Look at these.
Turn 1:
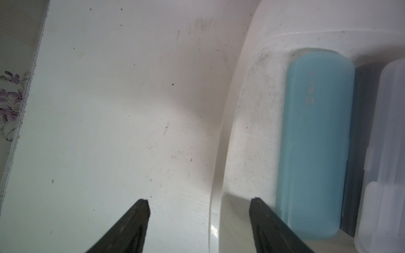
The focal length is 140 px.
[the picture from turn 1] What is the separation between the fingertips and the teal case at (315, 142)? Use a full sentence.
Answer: Measured from the fingertips, the teal case at (315, 142) is 0.166 metres away.
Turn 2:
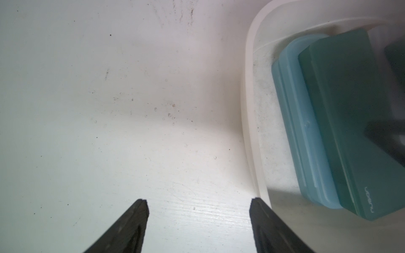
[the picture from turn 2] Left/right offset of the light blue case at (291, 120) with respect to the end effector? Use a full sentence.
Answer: Taken left-right from the claw, the light blue case at (291, 120) is located 0.130 metres to the right.
